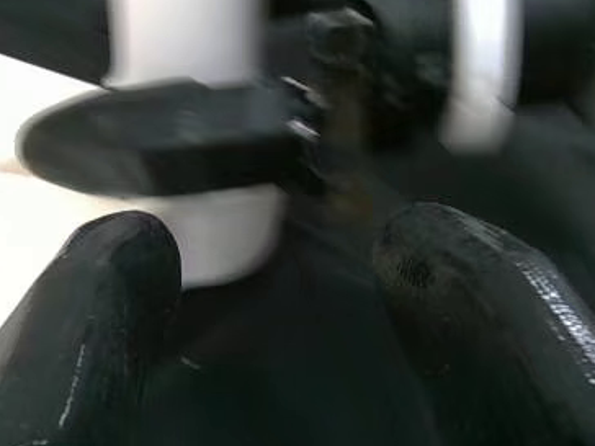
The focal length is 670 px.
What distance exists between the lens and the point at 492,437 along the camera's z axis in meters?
0.07

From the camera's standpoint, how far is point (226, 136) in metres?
0.13

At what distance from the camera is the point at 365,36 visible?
13.4 centimetres

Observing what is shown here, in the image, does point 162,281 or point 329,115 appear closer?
point 162,281

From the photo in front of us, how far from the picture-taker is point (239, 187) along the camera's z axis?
142 millimetres

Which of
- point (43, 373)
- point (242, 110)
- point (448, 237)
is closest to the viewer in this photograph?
point (43, 373)

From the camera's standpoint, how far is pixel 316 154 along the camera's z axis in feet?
0.46

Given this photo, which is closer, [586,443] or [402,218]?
[586,443]

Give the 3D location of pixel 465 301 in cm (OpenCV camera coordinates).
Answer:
(1.8, 0.9, 7.7)

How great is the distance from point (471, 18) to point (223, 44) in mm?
52

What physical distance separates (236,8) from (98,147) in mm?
43

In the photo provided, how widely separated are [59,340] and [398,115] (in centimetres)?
9.8

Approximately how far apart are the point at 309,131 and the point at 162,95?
0.03m

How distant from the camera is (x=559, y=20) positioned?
0.470ft

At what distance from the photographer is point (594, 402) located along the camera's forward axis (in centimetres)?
6.1

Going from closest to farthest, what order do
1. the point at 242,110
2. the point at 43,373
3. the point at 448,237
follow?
the point at 43,373
the point at 448,237
the point at 242,110

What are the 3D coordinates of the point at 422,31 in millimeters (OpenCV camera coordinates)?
(25, -39, 137)

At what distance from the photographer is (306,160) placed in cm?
14.0

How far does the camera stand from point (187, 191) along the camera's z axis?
0.453ft

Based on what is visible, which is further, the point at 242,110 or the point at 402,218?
the point at 242,110

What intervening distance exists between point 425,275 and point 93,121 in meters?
0.08

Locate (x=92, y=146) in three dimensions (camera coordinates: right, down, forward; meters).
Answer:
(-0.042, -0.016, 0.132)
